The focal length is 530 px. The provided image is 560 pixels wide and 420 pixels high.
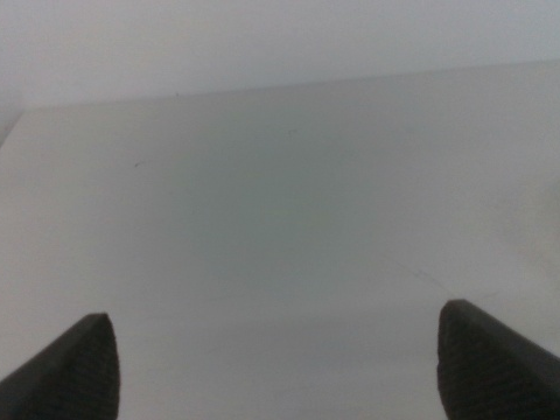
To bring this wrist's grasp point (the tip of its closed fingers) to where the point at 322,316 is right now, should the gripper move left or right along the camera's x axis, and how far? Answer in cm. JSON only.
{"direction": "right", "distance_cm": 2.4}

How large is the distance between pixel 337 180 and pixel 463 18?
0.296m

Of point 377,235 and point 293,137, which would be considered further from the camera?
point 293,137

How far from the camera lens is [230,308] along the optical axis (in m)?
0.325

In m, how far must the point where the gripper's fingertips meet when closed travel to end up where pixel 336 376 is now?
0.173

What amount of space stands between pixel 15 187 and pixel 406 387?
0.371 meters

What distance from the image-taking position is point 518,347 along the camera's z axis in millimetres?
93

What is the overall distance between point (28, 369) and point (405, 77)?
0.619 meters

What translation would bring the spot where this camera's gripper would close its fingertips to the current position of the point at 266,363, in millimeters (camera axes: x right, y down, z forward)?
(-9, 55, 170)

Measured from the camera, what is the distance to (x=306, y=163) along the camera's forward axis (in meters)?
0.477

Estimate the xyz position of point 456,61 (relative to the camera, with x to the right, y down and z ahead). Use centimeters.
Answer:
(21.0, -17.7, 63.7)

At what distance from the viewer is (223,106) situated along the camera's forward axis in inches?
23.45

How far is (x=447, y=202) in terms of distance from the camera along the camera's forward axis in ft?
1.358

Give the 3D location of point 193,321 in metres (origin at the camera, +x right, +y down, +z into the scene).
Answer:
(-0.052, 0.067, 0.317)

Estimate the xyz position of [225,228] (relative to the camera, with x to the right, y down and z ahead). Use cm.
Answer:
(-4.1, 1.4, 39.8)

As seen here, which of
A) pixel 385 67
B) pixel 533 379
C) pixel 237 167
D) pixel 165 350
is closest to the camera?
pixel 533 379

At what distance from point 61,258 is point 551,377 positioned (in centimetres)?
35.4

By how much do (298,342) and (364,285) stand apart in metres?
0.065

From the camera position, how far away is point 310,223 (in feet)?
1.310

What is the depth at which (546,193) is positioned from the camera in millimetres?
419

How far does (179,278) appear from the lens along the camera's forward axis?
0.351m

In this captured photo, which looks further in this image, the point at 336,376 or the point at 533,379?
the point at 336,376

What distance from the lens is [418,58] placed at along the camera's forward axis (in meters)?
0.631

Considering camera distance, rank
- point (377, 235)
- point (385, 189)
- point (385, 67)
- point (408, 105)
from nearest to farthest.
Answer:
point (377, 235) → point (385, 189) → point (408, 105) → point (385, 67)

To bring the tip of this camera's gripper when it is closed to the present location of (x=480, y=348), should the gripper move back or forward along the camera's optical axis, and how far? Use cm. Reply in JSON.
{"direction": "back", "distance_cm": 2.1}

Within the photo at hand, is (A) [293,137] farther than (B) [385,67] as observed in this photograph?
No

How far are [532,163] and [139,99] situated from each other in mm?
427
